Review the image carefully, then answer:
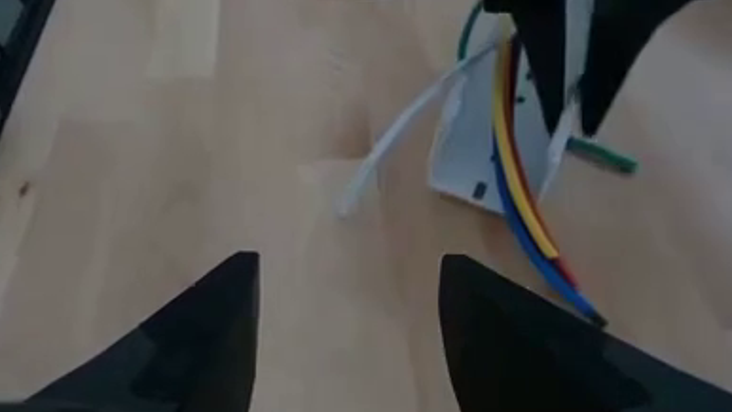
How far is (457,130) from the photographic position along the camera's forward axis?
30.1 cm

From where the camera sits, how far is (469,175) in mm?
306

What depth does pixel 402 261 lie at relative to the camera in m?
0.29

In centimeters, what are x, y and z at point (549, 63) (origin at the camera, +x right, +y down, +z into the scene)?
(7.5, -5.9, 26.4)

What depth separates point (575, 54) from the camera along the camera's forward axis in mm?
264

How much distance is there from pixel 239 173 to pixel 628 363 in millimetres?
265

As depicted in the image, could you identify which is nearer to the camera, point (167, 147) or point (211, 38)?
point (167, 147)

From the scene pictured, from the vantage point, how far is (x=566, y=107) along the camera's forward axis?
0.917 ft

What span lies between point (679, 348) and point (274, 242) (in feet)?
0.57

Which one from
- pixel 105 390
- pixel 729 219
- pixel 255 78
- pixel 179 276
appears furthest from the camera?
pixel 255 78

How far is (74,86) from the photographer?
14.04 inches

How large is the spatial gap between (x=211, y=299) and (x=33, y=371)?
206 millimetres

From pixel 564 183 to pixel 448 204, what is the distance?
0.198 feet

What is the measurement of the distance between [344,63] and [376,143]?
0.232 ft

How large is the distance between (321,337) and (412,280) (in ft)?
0.16

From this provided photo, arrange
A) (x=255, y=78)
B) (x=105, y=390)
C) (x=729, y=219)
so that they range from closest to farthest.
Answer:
(x=105, y=390), (x=729, y=219), (x=255, y=78)

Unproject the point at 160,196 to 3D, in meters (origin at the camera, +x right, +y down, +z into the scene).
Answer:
(-0.105, -0.005, 0.305)

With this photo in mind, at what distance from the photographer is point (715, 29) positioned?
406mm

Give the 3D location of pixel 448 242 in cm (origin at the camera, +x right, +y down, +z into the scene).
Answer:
(3.7, 1.6, 29.5)

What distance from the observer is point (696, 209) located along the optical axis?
31.3 centimetres

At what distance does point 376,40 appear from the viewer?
39.1 centimetres

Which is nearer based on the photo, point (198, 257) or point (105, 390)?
point (105, 390)

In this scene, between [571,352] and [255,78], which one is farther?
[255,78]
